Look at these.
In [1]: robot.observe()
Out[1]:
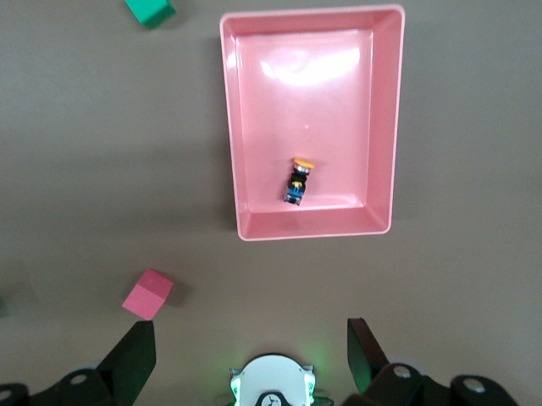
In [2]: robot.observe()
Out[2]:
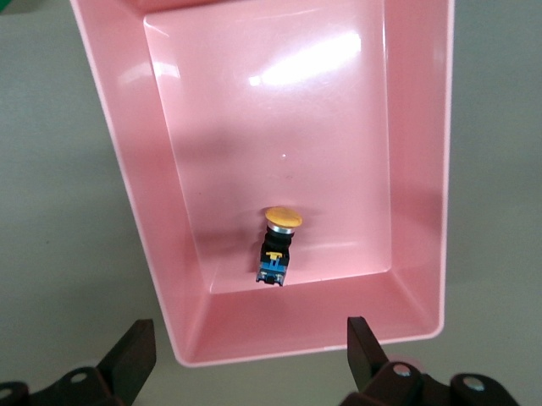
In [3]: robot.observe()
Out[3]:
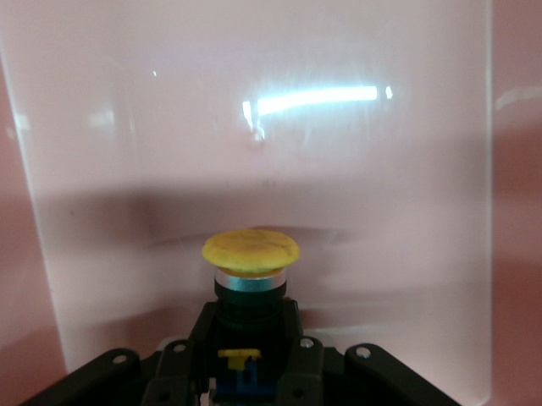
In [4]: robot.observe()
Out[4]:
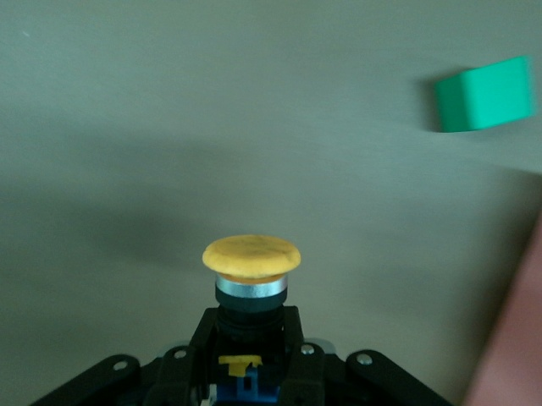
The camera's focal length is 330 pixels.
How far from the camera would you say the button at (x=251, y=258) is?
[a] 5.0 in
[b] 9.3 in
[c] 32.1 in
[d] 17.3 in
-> a
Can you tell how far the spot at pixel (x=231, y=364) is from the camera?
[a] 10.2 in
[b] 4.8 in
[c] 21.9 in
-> b
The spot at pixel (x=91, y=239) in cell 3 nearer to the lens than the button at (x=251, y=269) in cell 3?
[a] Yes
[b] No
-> b
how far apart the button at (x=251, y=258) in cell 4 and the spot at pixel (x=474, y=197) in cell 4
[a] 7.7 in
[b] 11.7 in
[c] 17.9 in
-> b
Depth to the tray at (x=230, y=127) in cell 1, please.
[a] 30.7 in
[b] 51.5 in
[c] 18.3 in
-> c
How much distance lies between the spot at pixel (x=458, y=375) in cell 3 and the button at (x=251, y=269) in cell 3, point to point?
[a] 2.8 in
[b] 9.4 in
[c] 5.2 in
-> c
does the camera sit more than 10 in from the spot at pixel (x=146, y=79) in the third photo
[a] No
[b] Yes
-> a
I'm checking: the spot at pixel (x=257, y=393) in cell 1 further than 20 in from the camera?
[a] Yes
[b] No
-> a
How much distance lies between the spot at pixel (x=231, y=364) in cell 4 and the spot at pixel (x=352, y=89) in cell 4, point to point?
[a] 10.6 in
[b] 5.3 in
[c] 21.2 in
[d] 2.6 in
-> a
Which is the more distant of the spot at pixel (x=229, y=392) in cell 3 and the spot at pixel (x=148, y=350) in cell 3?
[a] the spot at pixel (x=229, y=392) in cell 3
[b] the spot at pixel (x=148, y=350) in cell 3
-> b
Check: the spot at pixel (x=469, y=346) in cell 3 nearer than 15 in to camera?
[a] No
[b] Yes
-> b
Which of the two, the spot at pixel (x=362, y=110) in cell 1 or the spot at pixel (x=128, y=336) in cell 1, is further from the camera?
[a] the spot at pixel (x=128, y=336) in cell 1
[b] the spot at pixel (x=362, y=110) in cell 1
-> b
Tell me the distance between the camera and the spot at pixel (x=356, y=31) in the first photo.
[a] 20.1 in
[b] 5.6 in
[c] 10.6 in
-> a
